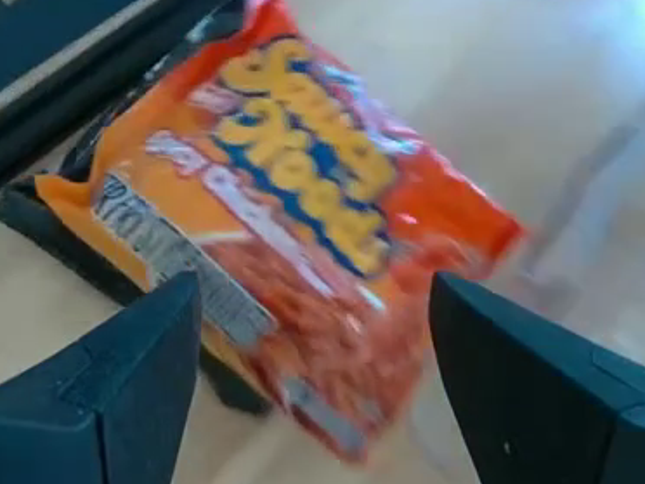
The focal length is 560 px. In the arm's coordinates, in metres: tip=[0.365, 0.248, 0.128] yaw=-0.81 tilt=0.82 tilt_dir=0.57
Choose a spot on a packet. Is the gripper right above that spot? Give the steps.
Packet: at (266, 186)
Where the gripper would land: (248, 356)
Gap right in the image ≈ 0.002 m
Gap up in the image ≈ 0.050 m
Image right, in the arm's axes = (cos(yaw), sin(yaw)) = (cos(-0.81), sin(-0.81)) = (0.689, -0.724)
Image up, in the arm's axes = (-sin(yaw), cos(yaw)) = (0.724, 0.689)
Move = gap right × image right + gap up × image up = 0.002 × (0.689, -0.724) + 0.050 × (0.724, 0.689) = (0.038, 0.033) m
Goal = tip + move = (0.365, 0.248) + (0.038, 0.033) = (0.403, 0.281) m
Length of the move = √(0.038² + 0.033²) = 0.050 m
Lined up (within 0.02 m)? 0.050 ≥ 0.02, so no
